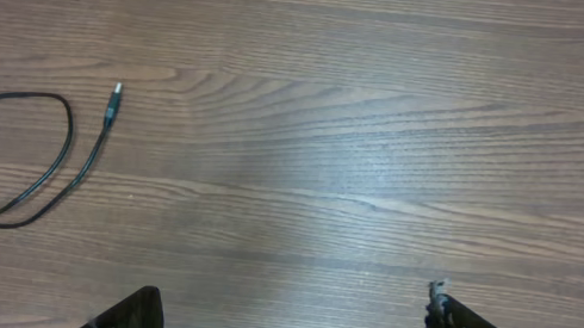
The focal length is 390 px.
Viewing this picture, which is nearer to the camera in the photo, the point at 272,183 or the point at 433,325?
the point at 433,325

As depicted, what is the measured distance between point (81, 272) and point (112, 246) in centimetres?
4.4

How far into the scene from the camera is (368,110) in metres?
0.437

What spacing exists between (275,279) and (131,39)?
1.027 ft

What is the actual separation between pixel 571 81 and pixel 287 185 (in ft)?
1.146

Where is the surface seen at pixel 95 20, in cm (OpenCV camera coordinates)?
(-22.1, -16.1, 44.3)

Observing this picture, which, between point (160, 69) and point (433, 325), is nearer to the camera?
point (433, 325)

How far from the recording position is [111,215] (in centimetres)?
42.8

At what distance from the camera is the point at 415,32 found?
1.455 feet

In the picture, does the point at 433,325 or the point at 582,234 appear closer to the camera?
the point at 433,325

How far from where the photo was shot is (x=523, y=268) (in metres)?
0.425

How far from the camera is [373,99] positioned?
438mm

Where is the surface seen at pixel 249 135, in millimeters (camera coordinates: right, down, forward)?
(-47, -32, 434)

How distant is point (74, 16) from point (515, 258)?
56.8 cm

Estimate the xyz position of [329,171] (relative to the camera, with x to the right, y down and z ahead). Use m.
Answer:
(0.042, 0.008, 0.432)

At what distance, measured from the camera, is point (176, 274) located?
424 millimetres

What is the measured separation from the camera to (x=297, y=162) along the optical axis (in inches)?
17.03

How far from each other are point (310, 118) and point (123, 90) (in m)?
0.212

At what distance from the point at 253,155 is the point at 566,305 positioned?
39.2cm

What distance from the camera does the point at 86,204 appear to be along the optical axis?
0.429m

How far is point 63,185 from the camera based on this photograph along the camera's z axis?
43.0 cm
